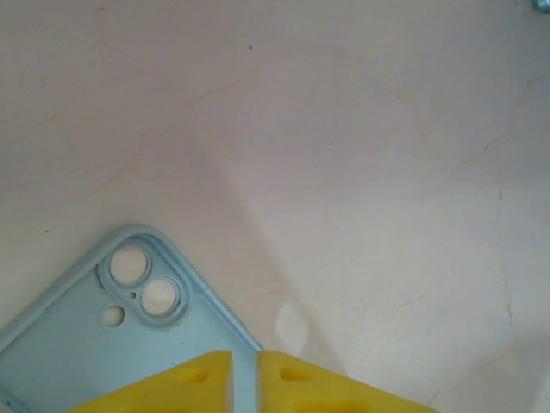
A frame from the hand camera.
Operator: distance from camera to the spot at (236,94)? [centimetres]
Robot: roughly 18.7 cm
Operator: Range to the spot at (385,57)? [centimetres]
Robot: roughly 23.4 cm
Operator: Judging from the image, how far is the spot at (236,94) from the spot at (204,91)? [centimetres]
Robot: roughly 1.4 cm
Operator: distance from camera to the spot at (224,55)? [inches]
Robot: roughly 7.2 in
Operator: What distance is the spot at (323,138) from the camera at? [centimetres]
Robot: roughly 21.5 cm
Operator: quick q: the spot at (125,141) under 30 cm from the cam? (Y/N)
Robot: Y
